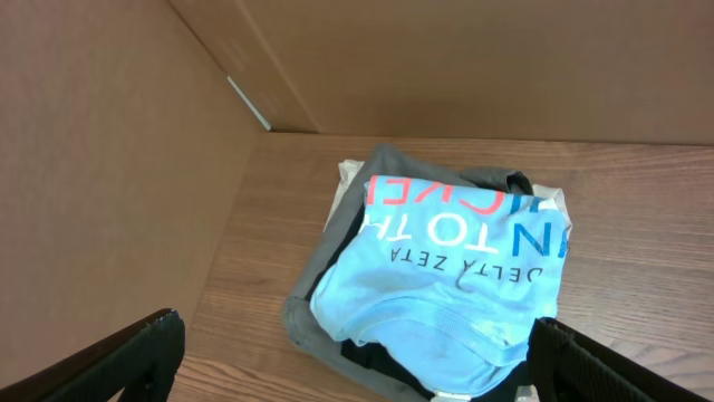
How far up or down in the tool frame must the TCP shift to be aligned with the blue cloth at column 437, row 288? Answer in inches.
5.6 in down.
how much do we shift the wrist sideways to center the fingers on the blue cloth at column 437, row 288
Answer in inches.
2.8 in to the right.
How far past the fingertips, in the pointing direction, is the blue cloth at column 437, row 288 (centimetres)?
19.0 cm.
